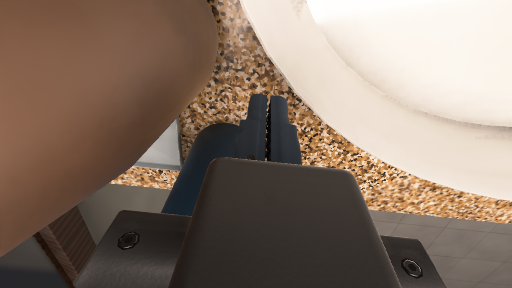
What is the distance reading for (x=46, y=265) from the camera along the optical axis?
0.331 m

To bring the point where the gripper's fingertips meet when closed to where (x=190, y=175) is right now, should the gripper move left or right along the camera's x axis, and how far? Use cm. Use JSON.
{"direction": "left", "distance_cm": 6.6}

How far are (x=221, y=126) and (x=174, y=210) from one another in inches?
4.83

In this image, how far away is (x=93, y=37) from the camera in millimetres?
90

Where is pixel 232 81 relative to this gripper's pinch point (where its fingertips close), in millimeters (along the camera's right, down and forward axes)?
(-34, -43, 100)

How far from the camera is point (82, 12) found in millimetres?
91

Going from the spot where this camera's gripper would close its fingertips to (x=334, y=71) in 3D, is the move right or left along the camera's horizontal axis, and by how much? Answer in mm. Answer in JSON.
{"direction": "right", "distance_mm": 60}

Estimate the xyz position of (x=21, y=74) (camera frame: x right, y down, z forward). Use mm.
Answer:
(-67, -20, 70)

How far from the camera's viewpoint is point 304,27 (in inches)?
7.63

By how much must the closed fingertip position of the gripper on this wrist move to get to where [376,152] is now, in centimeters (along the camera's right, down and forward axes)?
(9.0, 3.3, 3.0)

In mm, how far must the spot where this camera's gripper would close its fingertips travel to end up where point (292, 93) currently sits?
113

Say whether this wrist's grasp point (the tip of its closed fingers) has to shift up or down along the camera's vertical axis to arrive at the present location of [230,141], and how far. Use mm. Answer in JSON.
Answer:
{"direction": "down", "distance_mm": 23}

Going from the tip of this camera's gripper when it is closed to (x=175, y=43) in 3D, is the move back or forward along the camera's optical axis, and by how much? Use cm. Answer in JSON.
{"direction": "back", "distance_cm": 2.8}

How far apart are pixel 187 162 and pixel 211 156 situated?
0.028 metres

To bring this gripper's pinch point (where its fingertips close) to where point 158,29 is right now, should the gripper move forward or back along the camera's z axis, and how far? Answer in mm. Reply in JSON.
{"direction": "back", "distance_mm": 40}

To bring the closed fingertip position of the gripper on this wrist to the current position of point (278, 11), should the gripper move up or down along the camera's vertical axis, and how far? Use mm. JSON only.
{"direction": "up", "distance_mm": 63}

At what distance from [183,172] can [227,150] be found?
0.156 ft

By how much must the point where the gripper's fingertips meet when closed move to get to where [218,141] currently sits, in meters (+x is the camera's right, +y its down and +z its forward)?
(-0.048, 0.023, 0.090)

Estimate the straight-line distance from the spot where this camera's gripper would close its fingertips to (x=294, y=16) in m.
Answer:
0.074

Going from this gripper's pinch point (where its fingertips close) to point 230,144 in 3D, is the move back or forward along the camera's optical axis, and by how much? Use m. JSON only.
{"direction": "forward", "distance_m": 0.089}
